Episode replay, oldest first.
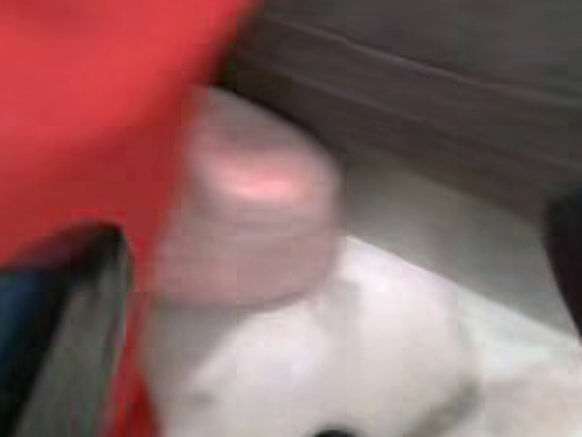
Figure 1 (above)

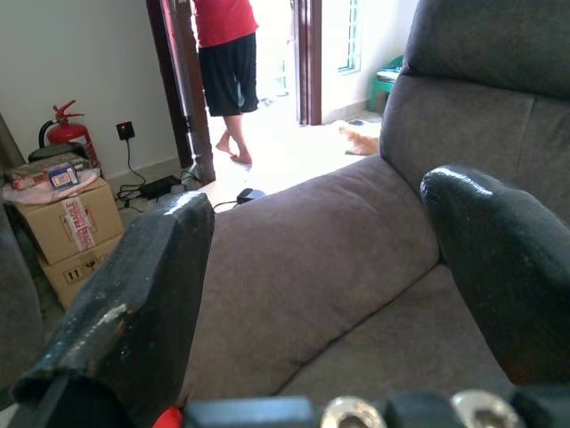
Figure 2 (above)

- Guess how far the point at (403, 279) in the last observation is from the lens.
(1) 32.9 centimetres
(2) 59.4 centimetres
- 2
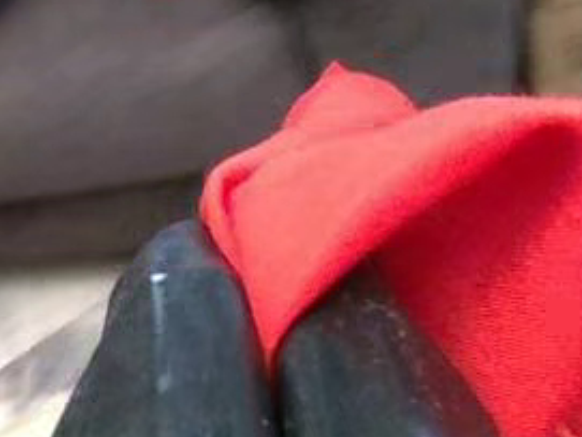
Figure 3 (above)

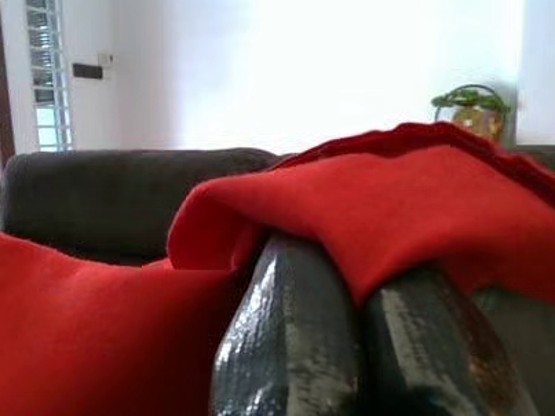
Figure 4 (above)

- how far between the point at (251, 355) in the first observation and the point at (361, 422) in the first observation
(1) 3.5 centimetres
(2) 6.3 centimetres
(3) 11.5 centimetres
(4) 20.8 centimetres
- 3
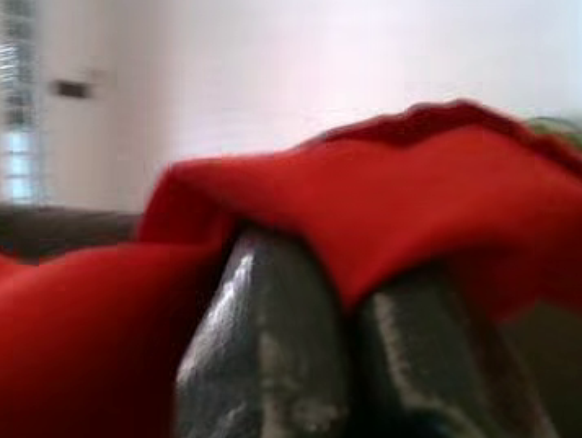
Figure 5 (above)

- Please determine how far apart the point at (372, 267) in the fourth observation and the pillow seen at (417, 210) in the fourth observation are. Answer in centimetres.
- 1.3 centimetres
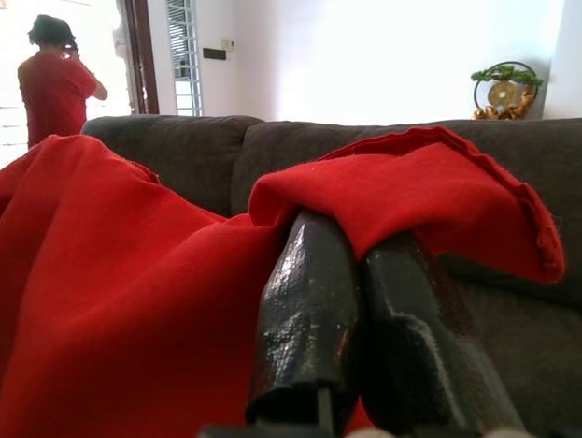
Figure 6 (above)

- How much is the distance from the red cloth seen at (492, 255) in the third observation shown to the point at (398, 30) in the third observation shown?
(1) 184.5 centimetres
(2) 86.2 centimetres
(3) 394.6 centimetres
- 2
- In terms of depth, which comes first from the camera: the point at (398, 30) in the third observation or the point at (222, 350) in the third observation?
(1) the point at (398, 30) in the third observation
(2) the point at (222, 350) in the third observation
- 2
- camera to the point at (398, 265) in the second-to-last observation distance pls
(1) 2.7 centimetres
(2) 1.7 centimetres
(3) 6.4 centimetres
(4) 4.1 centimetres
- 3
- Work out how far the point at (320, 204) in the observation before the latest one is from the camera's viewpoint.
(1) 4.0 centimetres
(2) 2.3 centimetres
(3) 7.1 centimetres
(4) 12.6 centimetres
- 3
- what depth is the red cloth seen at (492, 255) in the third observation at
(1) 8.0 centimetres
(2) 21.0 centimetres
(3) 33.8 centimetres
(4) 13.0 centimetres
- 1
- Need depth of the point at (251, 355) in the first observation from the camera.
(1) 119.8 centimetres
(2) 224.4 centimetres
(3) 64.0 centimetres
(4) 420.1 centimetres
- 3
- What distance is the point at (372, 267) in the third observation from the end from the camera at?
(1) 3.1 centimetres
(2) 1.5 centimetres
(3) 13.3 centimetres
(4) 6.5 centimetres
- 4
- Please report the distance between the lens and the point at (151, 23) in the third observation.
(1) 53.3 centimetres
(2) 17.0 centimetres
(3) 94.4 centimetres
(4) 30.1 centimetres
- 3
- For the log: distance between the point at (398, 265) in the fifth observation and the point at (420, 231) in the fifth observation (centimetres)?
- 0.5 centimetres
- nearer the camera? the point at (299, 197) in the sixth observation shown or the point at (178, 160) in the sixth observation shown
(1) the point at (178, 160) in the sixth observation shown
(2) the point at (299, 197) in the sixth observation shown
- 2
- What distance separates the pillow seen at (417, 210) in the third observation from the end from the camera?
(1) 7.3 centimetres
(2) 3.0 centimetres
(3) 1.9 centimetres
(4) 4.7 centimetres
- 1
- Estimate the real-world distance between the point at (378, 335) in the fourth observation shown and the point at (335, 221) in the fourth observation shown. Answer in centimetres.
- 1.7 centimetres
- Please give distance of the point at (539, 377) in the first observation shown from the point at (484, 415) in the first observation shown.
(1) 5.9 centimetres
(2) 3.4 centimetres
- 1
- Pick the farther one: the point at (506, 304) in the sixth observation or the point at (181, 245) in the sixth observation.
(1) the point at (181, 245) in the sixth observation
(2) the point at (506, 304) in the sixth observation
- 2
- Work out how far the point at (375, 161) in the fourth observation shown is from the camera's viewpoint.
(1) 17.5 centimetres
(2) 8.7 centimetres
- 2
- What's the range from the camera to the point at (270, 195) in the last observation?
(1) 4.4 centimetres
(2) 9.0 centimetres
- 2
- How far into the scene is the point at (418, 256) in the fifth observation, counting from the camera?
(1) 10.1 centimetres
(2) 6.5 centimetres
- 2
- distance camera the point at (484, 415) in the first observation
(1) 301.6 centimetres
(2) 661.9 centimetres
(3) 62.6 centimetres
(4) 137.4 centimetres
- 3
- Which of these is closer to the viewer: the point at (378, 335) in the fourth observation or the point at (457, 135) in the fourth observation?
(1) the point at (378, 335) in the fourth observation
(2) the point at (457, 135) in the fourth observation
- 1
